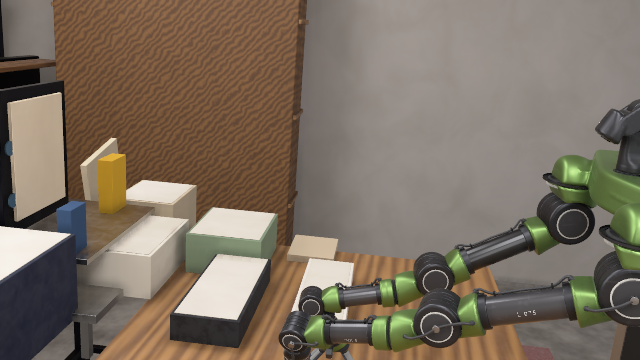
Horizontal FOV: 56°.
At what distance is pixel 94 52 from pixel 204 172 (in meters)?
1.05

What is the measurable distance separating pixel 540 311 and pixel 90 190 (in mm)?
2296

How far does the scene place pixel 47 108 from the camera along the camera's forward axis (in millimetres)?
2189

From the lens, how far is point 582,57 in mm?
4059

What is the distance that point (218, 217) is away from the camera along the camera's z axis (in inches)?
100.68

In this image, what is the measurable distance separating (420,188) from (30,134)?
2896 mm

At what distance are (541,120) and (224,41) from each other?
7.295ft

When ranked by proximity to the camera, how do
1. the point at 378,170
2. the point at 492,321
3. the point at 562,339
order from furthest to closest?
the point at 378,170, the point at 562,339, the point at 492,321

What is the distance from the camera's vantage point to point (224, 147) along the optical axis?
3.99 m

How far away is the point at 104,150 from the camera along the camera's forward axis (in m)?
3.00

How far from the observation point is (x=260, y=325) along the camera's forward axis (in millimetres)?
2022

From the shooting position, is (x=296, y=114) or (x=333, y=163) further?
(x=333, y=163)

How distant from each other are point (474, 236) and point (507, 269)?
0.36 meters

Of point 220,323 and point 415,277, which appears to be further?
point 220,323

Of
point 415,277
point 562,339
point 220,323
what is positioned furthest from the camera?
point 562,339

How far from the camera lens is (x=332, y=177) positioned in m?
4.46

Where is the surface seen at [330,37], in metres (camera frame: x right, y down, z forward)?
(0.073, -0.994, 4.209)

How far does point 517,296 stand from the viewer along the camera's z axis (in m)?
1.23

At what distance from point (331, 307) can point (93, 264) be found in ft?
3.18

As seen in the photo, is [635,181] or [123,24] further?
[123,24]

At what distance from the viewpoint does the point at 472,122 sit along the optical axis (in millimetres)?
4245

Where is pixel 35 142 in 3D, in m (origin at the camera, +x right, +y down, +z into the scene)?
(-1.006, -0.133, 2.134)

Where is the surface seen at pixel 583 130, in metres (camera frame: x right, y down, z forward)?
(1.824, -0.343, 4.176)
